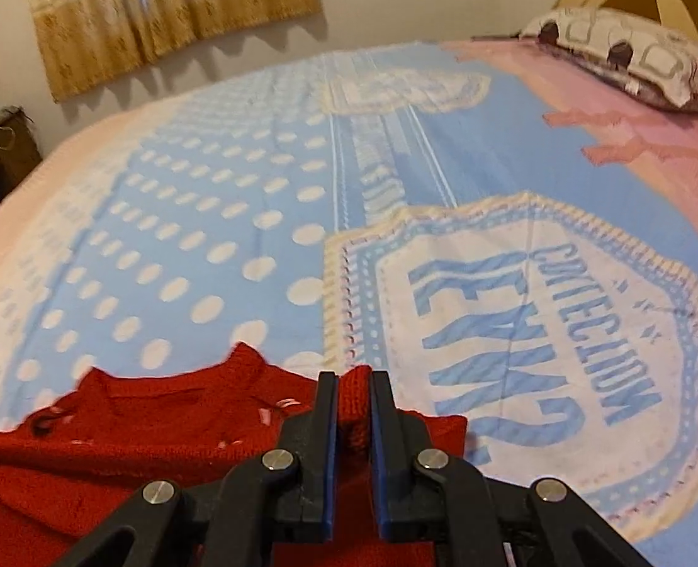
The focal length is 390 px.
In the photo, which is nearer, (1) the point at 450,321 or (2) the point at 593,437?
(2) the point at 593,437

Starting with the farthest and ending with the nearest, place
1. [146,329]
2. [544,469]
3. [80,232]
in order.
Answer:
[80,232], [146,329], [544,469]

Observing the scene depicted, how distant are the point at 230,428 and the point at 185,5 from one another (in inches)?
71.11

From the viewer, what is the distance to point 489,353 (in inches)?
9.14

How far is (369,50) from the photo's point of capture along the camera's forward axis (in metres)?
0.904

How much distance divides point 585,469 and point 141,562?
21.2 cm

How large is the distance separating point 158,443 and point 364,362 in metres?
0.145

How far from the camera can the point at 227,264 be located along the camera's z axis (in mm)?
334

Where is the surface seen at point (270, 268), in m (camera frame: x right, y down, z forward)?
(-0.065, -0.013, 0.320)

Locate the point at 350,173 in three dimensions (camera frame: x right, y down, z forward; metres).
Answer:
(0.002, -0.121, 0.415)

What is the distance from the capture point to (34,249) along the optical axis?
445 millimetres

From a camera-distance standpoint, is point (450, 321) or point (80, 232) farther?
point (80, 232)

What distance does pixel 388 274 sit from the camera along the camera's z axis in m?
0.296

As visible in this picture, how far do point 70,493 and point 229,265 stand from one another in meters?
0.233

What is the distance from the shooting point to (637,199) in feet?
1.033

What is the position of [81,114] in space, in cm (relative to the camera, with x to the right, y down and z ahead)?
(-144.5, -90.9, 156.8)

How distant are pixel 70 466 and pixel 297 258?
244 mm

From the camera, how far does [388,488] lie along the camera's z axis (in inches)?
2.80

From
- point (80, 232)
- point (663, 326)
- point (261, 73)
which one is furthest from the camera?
point (261, 73)

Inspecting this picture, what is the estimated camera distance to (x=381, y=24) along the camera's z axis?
4.754 feet

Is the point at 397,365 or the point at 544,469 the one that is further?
the point at 397,365

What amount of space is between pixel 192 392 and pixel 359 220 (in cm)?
20.8

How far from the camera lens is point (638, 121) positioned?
436 mm
